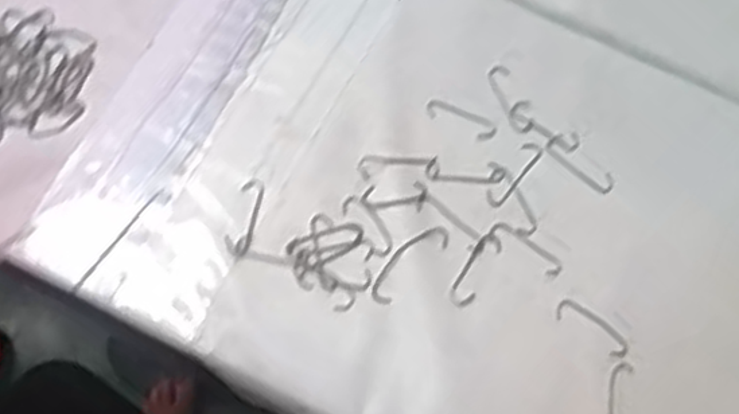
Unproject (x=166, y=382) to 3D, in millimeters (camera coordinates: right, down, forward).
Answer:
(-276, 239, 1229)

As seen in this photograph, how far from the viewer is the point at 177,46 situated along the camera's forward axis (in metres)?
0.51

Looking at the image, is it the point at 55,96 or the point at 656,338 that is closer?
the point at 656,338

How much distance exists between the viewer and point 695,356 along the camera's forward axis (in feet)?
1.47

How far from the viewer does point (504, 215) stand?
475 millimetres

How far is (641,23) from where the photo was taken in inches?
20.11

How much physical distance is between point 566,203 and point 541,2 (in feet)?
0.41

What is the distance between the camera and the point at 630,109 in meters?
0.49

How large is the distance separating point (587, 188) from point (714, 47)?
11.8 centimetres

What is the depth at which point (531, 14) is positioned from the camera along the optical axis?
1.686ft

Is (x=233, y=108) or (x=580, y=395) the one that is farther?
(x=233, y=108)

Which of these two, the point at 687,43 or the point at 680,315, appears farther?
the point at 687,43

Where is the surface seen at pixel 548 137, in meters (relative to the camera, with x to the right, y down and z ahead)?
(0.098, -0.038, 0.487)

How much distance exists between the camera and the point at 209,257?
0.47 m

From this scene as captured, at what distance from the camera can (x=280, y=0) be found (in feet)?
1.69

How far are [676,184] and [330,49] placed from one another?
0.20 m

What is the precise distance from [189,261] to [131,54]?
0.13 metres

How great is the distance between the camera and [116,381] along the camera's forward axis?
124.7 centimetres

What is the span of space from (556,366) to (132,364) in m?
0.91

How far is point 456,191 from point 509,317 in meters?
0.07

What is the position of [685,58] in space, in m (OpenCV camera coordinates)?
(0.180, -0.085, 0.503)
